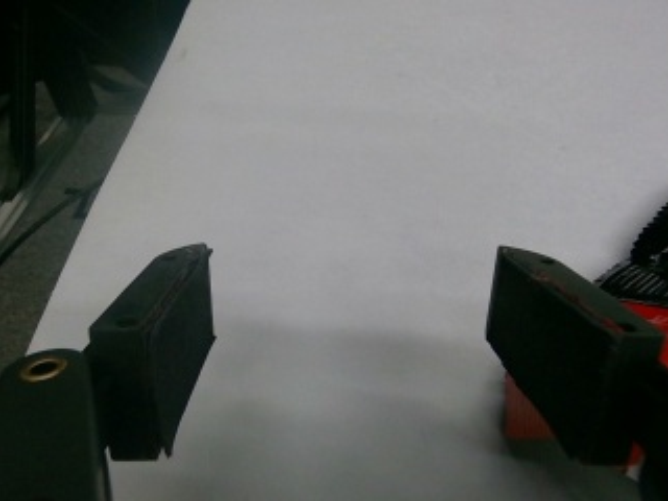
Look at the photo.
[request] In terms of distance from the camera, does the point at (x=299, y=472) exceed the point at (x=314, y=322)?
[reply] nope
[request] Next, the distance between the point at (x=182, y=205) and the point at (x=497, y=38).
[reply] around 0.198 meters
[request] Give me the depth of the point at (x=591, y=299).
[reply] around 0.073 meters
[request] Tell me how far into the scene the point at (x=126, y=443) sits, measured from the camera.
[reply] around 0.066 meters
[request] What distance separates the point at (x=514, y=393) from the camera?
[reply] around 0.114 meters
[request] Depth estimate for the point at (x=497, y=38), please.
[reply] around 0.250 meters
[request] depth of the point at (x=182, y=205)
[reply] around 0.155 meters
